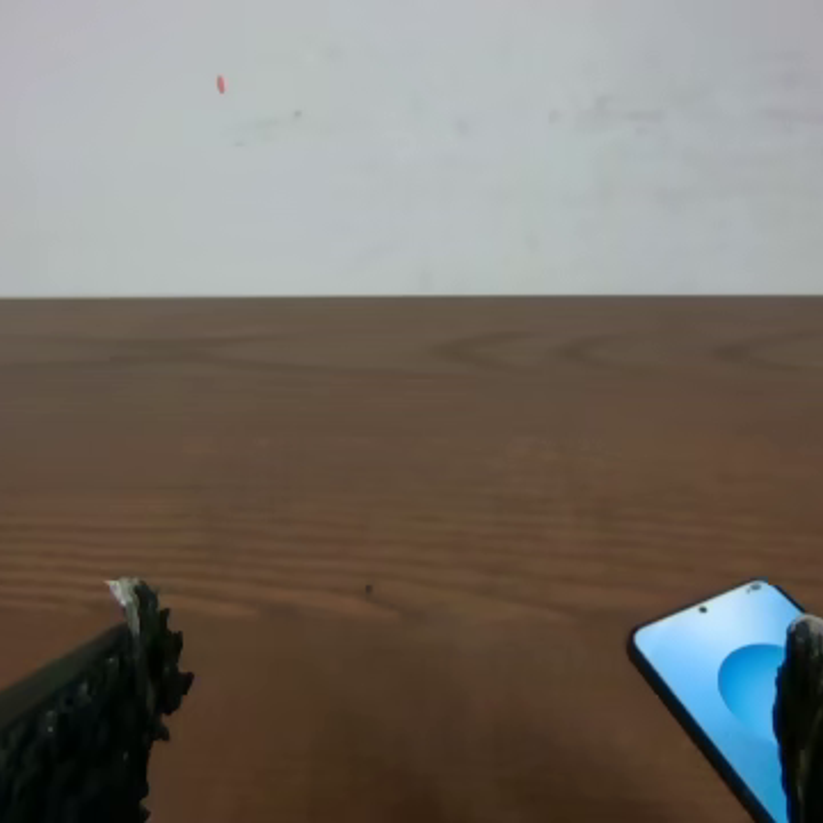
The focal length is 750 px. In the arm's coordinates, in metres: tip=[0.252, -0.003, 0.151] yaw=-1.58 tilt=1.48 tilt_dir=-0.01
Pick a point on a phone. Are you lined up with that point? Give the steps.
Phone: at (707, 652)
Going straight down, the gripper lands: below the image
Offset right in the image: about 0.088 m
Offset up in the image: about 0.137 m
Image right, in the arm's axes = (cos(yaw), sin(yaw)) = (cos(-1.58), sin(-1.58)) = (-0.009, -1.000)
Image up, in the arm's axes = (-sin(yaw), cos(yaw)) = (1.000, -0.009)
Move = offset right * image right + offset up * image up = 0.088 * (-0.009, -1.000) + 0.137 * (1.000, -0.009) = (0.136, -0.089) m
Goal = tip + move = (0.252, -0.003) + (0.136, -0.089) = (0.388, -0.092) m
Length of the move = sqrt(0.136^2 + (-0.089)^2) = 0.163 m
Lined up (within 0.02 m)? 0.163 >= 0.02, so no
